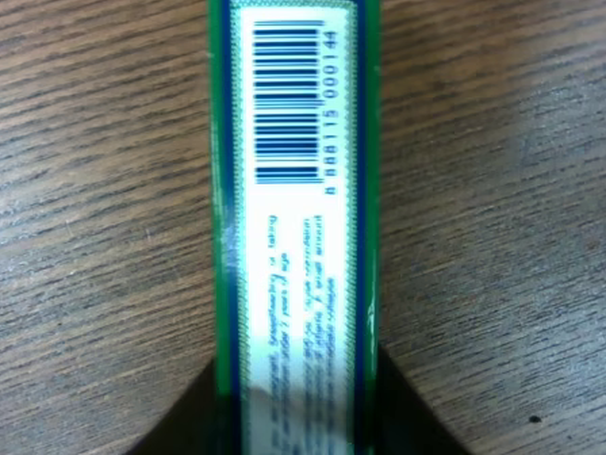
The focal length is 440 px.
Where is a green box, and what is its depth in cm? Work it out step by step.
Location: (295, 46)
Endpoints: (214, 211), (378, 211)
Span in pixels = 378 - 214 = 164 px
Real span ≈ 2.5 cm
Distance = focal length * real span / span in pixels = 440 * 2.5 / 164 = 6.7 cm
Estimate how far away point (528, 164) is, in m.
0.106
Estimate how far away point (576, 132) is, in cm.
10.7
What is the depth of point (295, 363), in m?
0.069
